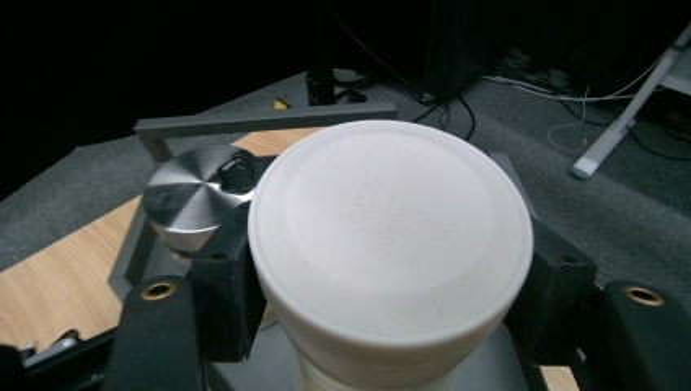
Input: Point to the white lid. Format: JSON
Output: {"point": [388, 237]}
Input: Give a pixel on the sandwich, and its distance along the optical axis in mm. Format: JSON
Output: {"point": null, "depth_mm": null}
